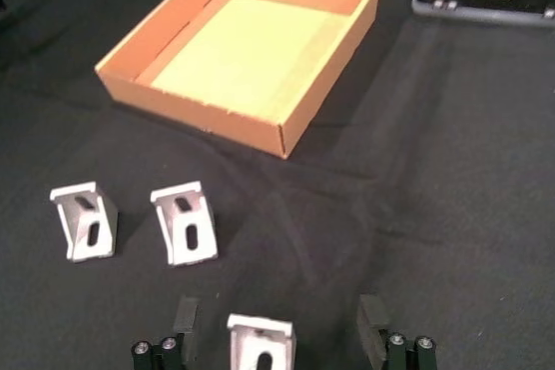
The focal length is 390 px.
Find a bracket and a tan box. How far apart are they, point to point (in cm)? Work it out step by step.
Bracket: pixel (88, 214), depth ≈ 30.8 cm
Tan box: pixel (240, 57), depth ≈ 40.1 cm
Offset across the image ≈ 19.1 cm
Depth offset = 40.1 - 30.8 = 9.3 cm
Straight-line distance = sqrt(offset across the image^2 + depth offset^2) = sqrt(19.1^2 + 9.3^2) = 21.2 cm
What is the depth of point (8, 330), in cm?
27.4
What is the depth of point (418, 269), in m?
0.25
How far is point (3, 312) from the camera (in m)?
0.28
